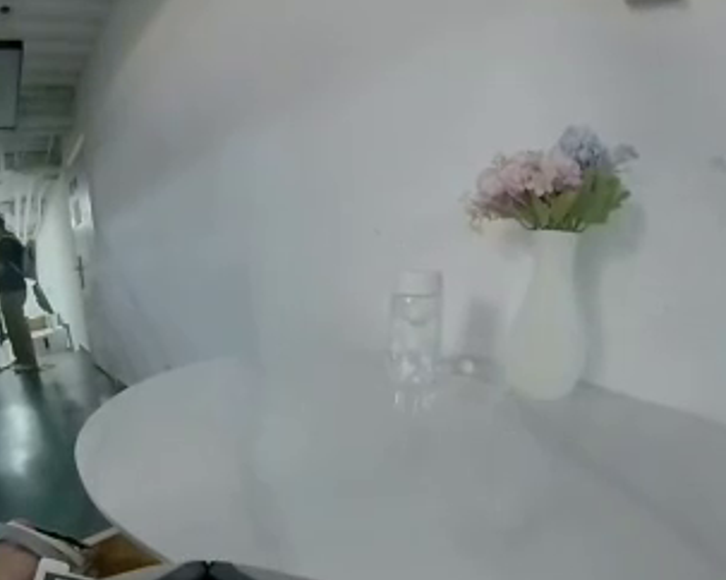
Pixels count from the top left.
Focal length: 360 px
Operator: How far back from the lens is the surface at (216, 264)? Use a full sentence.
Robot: The surface at (216, 264) appears at a camera distance of 1227 mm.
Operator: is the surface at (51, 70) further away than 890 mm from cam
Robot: yes
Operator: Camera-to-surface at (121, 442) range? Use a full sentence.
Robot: Along the camera's viewing axis, the surface at (121, 442) is 299 mm out.
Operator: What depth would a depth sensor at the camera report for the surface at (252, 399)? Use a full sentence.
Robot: From the lens, the surface at (252, 399) is about 460 mm away.
